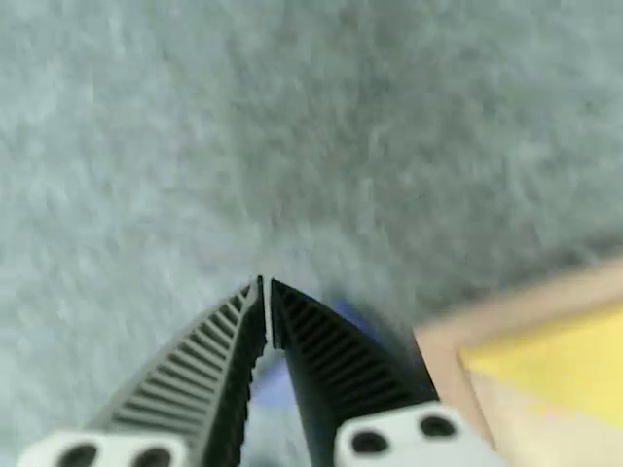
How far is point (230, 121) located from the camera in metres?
0.144

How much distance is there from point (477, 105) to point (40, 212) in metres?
0.150

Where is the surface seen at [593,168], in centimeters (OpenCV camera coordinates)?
(8.8, -1.8, 13.5)

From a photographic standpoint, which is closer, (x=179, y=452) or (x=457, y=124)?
(x=179, y=452)

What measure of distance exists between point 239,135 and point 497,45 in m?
0.082

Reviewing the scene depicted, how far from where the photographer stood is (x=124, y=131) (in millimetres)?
146

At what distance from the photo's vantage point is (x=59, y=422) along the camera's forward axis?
0.165 meters

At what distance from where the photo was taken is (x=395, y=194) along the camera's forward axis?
14.2 centimetres

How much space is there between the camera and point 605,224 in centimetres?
13.6

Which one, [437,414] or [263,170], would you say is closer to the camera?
[437,414]

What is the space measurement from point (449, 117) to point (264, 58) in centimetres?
6.0

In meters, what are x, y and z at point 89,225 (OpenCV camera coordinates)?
(-0.074, -0.001, 0.154)

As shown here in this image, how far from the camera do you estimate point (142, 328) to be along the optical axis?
157mm

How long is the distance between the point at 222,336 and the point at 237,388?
0.011 m

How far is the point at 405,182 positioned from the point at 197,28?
8.0 centimetres

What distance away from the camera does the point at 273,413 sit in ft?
0.508

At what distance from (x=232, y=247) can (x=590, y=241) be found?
0.113m

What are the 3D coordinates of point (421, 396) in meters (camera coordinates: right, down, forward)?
(0.023, 0.032, 0.085)

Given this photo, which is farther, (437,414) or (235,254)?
(235,254)

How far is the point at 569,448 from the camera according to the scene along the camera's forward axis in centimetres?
13.7

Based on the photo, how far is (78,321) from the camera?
160 mm
